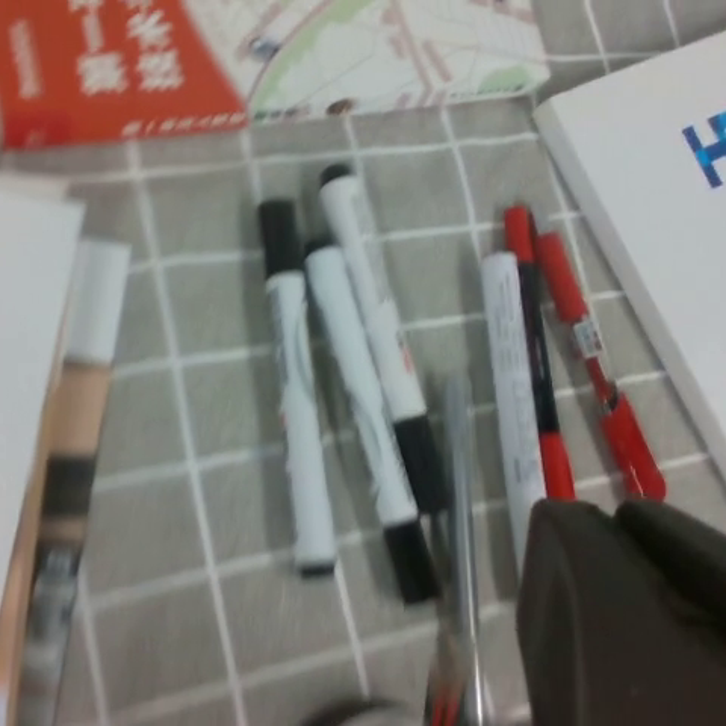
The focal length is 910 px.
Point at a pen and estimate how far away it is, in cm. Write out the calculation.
Position in the image: (315, 551)
Opposite edges: (278, 199), (317, 575)
Apparent size = √((317 − 278)² + (575 − 199)²) = 378 px
True size ≈ 14.6 cm
Depth = focal length × true size ÷ apparent size = 910 × 14.6 ÷ 378 = 35.1 cm
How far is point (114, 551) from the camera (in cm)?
32.4
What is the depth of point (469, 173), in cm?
40.6
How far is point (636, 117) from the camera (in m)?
0.423
